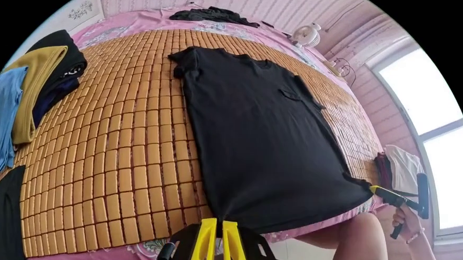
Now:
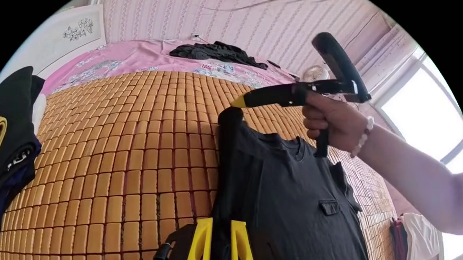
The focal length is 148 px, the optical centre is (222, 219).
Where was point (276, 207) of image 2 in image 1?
[240, 83]
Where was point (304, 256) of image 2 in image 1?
[263, 109]
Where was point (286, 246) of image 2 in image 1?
[247, 99]
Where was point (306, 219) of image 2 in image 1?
[265, 94]
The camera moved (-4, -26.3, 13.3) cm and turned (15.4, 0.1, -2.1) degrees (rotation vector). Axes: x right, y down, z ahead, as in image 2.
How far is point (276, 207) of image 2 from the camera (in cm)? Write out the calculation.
In image 1: (240, 83)
Lens distortion: too large to triangulate
Depth ≈ 27.4 cm
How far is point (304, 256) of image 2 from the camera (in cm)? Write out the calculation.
In image 1: (263, 109)
Lens distortion: too large to triangulate
Depth ≈ 25.6 cm
